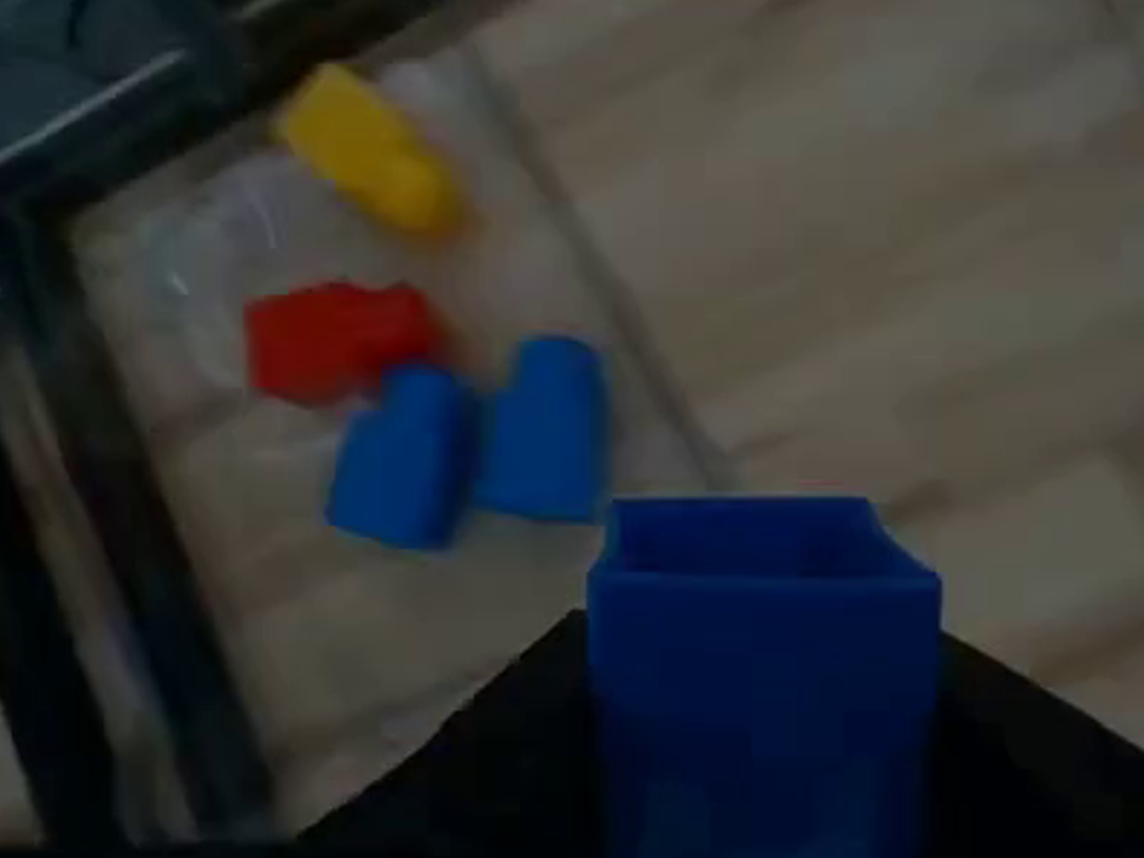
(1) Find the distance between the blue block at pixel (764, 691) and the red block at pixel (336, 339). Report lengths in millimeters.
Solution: 259 mm
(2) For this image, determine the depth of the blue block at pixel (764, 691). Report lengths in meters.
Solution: 0.083 m
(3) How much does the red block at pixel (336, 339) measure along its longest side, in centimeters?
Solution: 6.5 cm
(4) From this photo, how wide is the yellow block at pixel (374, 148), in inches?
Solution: 1.3 in
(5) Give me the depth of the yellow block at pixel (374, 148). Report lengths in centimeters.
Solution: 30.7 cm
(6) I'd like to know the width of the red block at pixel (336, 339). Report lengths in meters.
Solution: 0.037 m
